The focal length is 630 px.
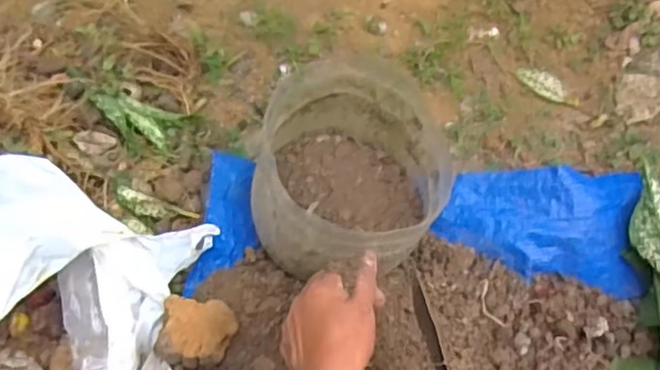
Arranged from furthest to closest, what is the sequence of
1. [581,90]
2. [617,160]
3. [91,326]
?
[581,90] > [617,160] > [91,326]

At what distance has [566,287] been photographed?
2.277 feet

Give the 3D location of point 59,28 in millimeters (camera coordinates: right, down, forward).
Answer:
(-329, -192, 782)

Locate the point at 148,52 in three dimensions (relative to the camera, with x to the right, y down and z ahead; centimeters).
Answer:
(-22.0, -16.2, 77.5)

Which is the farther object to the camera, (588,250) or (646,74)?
(646,74)

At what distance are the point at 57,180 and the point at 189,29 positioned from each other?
0.29 m

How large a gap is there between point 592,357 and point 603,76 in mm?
397

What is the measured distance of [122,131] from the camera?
710 millimetres

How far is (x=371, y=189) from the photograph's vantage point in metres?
0.68

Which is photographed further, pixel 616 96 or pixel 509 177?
pixel 616 96

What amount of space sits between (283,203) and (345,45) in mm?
348

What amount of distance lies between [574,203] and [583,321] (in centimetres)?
12.8

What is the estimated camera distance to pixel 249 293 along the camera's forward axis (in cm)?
66.9

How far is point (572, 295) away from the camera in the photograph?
0.69 metres

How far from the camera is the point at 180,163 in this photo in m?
0.72

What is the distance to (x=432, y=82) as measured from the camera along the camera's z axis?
83.1 cm

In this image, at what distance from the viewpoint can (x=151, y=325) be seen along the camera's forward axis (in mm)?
626

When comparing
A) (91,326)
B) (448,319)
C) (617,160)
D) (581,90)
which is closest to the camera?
(91,326)

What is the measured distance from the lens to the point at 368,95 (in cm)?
67.8

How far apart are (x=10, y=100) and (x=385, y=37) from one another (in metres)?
0.47

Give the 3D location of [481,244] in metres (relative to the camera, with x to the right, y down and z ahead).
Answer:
(0.175, 0.068, 0.724)

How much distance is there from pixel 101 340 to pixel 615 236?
54.6 cm
